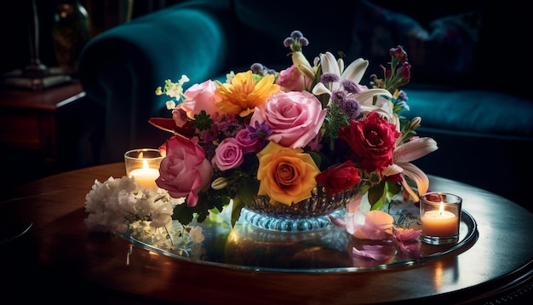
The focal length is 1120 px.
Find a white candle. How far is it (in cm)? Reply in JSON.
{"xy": [439, 222], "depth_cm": 159.0}
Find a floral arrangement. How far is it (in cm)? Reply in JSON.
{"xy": [279, 151], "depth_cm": 152.4}
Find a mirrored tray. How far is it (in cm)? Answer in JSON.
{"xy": [288, 245], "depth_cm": 158.5}
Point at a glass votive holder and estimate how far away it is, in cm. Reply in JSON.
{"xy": [440, 217], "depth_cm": 159.4}
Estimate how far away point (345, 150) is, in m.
1.587
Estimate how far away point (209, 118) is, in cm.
157.1
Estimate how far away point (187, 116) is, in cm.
163.2
